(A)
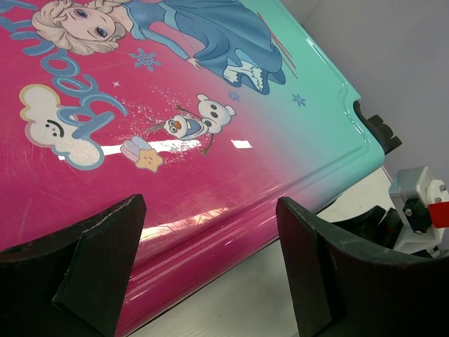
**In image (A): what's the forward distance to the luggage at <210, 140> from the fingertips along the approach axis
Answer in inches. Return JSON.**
{"value_in": 2.2}

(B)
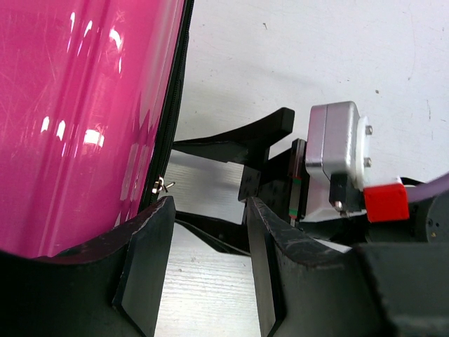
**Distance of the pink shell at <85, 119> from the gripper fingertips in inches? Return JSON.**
{"value_in": 2.9}

